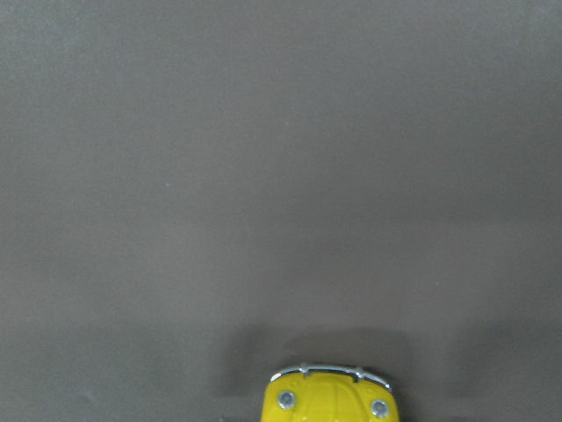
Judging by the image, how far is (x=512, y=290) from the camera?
152 mm

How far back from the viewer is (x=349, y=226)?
14.9 centimetres

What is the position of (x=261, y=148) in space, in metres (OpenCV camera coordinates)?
(-0.007, -0.023, 0.145)

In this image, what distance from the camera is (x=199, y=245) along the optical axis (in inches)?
5.89

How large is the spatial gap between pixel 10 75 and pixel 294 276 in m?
0.122

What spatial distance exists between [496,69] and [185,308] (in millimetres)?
140

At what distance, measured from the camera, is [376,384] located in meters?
0.147

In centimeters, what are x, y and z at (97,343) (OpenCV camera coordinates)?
(-7.0, 5.0, 15.5)

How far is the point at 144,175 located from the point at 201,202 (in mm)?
22

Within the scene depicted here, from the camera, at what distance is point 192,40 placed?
13.9 cm

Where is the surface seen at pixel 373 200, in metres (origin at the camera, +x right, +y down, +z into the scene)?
(0.033, -0.005, 0.147)

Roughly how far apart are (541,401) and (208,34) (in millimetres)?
186

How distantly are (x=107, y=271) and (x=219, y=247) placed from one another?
4.2 cm

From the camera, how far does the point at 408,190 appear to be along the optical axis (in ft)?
0.482

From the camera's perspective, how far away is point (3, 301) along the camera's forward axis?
153 mm

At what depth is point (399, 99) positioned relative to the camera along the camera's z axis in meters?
0.142

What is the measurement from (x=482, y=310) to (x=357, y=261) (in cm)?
5.1

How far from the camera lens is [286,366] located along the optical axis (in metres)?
0.157
